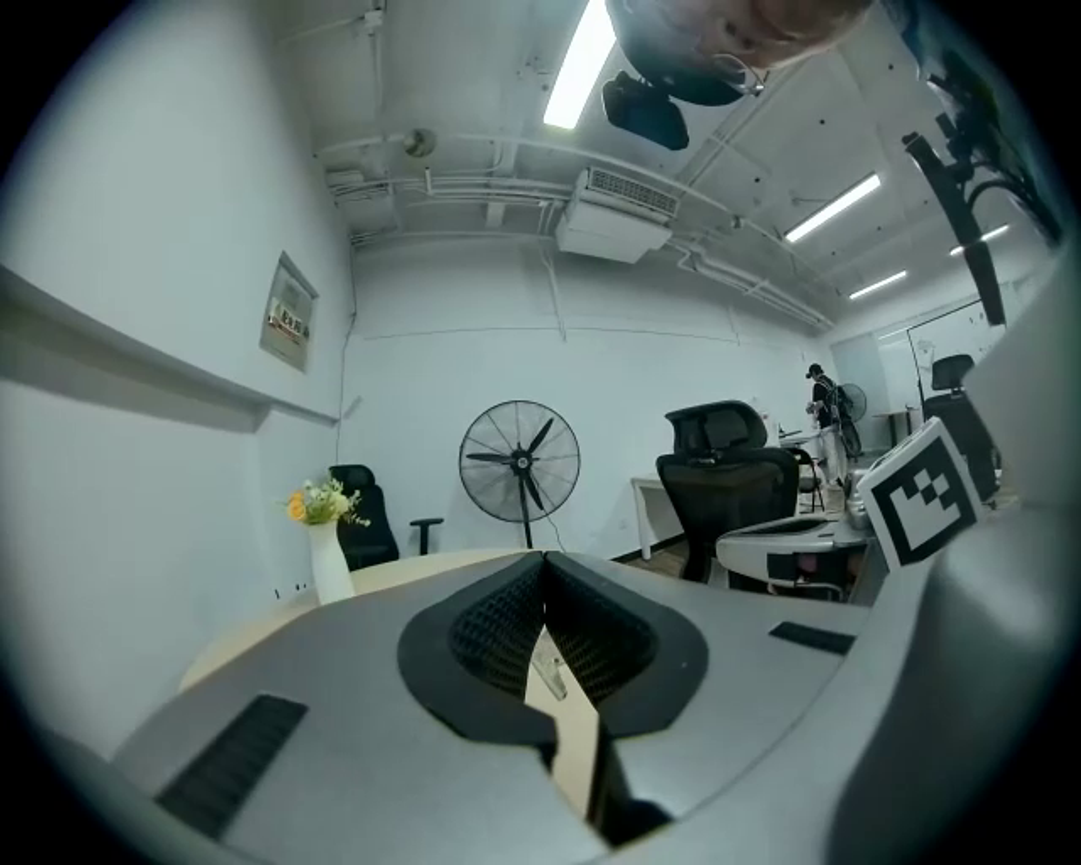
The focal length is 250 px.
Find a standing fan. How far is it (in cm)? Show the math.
Location: (521, 462)
Edges: (482, 509), (556, 413)
Apparent size = √((556 - 482)² + (509 - 413)²) = 121 px
Real size ≈ 82.2 cm
Distance = focal length × real size / apparent size = 250 × 82.2 / 121 = 169.8 cm
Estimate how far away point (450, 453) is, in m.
1.909
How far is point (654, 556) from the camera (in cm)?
219.6
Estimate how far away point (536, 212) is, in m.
2.214
